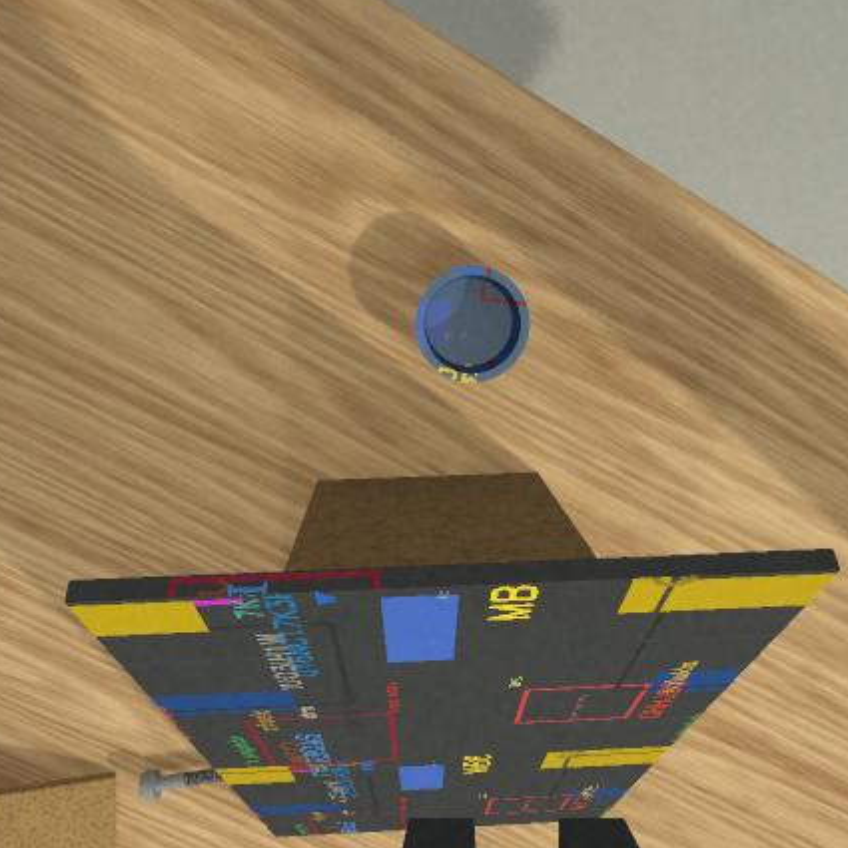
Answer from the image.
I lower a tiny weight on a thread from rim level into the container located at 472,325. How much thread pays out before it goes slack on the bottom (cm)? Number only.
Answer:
1.4
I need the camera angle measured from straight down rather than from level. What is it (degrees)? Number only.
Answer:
11
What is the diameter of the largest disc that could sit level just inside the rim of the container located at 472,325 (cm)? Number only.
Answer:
3.4
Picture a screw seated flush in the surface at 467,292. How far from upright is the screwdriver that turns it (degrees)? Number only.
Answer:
0
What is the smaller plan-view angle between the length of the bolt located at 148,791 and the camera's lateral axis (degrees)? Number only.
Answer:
8
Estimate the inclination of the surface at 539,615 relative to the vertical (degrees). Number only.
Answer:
47
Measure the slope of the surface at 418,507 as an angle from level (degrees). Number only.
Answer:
90
